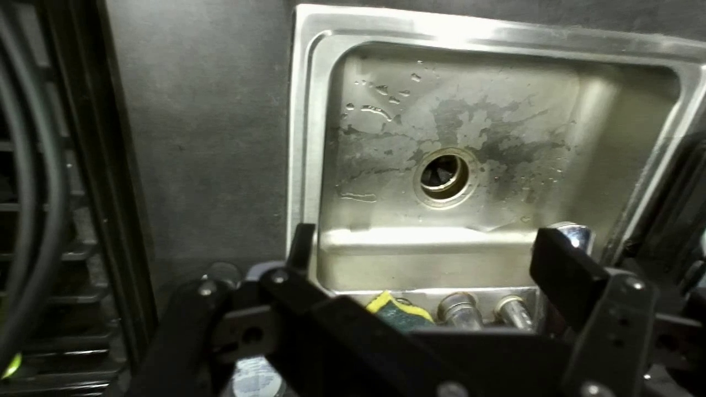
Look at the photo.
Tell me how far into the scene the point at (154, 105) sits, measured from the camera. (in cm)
It's 42.6 cm away.

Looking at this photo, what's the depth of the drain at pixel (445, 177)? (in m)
Roughly 0.703 m from the viewpoint.

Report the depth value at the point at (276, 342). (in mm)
Close to 116 mm.

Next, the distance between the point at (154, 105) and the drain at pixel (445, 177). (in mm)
They're about 466 mm apart.

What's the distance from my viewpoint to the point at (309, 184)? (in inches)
I'd say 19.7 in.

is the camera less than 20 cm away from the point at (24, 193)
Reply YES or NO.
NO

